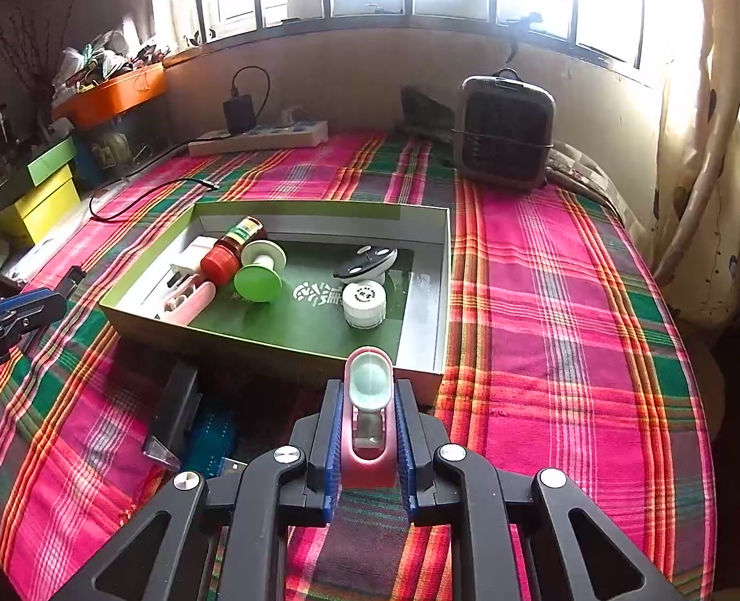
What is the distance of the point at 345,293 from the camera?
0.680 feet

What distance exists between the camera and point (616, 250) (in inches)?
11.10

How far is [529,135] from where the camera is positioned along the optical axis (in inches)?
12.16

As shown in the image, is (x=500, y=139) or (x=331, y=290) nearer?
(x=331, y=290)

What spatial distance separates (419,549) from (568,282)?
233 millimetres

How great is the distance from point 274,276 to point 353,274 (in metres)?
0.05

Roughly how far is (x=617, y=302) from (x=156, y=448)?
343 millimetres

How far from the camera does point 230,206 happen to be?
281 mm

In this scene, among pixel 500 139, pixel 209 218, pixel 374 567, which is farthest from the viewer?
pixel 500 139

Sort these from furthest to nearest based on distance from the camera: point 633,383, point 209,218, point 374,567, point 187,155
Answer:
point 187,155 > point 209,218 > point 633,383 > point 374,567

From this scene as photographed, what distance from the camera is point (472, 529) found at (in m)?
0.05

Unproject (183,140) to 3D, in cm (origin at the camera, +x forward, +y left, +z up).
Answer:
(60.8, 42.9, 37.4)

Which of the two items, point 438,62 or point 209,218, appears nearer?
point 209,218

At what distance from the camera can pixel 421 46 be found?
41.7cm

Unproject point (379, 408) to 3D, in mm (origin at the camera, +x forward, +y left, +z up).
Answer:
(105, -3, -36)

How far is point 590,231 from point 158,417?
42.1 centimetres

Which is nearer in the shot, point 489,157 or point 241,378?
point 241,378

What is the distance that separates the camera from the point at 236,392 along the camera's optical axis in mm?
179

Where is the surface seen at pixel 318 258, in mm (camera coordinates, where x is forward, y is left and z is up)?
(262, 42, 34)

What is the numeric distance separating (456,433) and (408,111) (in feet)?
1.70

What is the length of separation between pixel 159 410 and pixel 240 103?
51.8cm

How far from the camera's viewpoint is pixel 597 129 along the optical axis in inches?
16.26

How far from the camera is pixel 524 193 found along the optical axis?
361 mm
